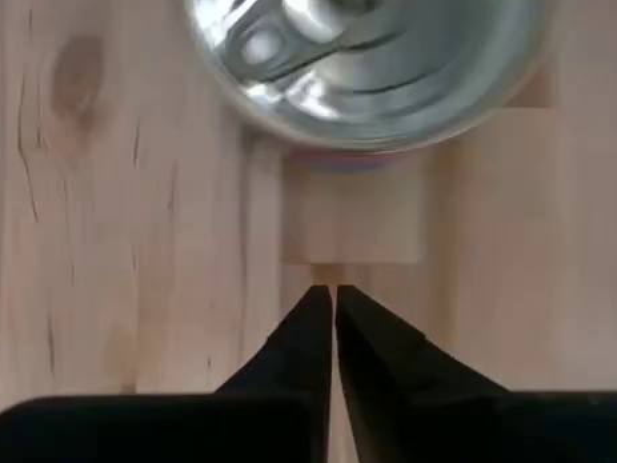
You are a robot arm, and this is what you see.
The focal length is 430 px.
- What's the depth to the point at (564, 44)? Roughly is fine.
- Somewhere near 14cm.
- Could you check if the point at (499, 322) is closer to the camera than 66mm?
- nope
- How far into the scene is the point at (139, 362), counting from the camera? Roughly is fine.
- The depth is 14cm.
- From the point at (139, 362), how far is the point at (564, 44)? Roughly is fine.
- approx 17cm
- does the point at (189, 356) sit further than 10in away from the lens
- nope
